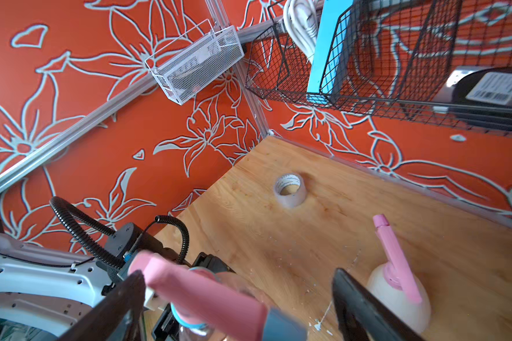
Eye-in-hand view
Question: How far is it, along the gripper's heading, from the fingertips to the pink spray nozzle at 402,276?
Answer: Measured along the approach axis, the fingertips are short of the pink spray nozzle at 402,276 by 0.088 m.

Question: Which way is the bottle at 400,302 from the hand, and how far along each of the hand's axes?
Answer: Expressed in the hand's own frame, the displacement to the bottle at 400,302 is 0.216 m right, 0.180 m down and 0.098 m forward.

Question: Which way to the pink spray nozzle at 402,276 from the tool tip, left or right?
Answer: For alignment with the pink spray nozzle at 402,276, the direction of travel is right.

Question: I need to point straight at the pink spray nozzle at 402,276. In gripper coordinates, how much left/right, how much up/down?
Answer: To center the pink spray nozzle at 402,276 on the tool axis, the gripper moves 0.187 m right and 0.116 m down.

